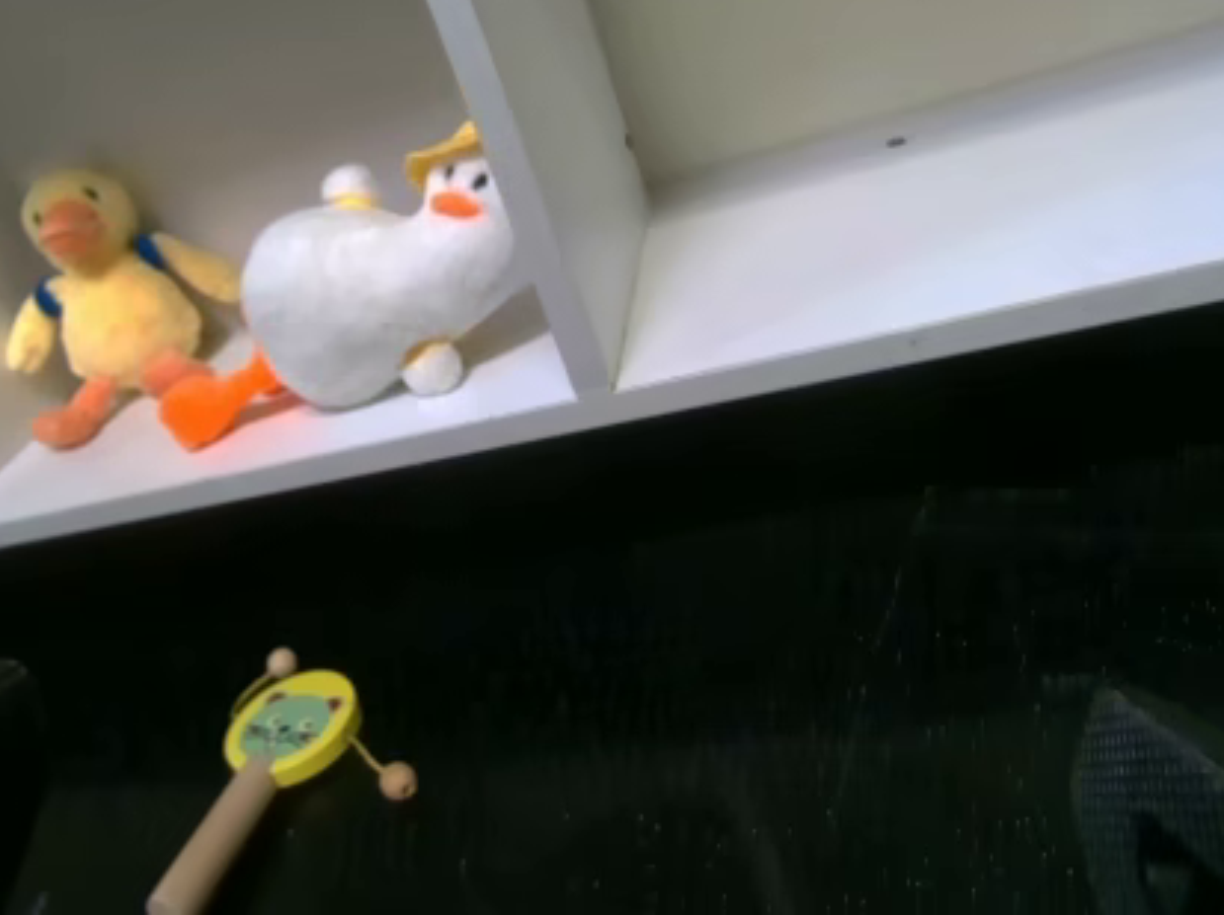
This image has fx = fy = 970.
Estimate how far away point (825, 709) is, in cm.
29.2
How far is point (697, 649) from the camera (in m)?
0.331
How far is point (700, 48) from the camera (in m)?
0.458
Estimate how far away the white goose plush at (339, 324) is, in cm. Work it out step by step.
Actual span ≈ 7.4 cm
Edges: (300, 214), (366, 401)
Span in the image = √((366 − 300)² + (401 − 214)²) = 198 px
Distance = focal length × actual span / span in the image = 970 × 7.4 / 198 = 36.3 cm
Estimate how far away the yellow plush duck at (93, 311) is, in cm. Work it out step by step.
Actual span ≈ 8.7 cm
Edges: (23, 304), (200, 323)
Span in the image = √((200 − 23)² + (323 − 304)²) = 178 px
Distance = focal length × actual span / span in the image = 970 × 8.7 / 178 = 47.4 cm
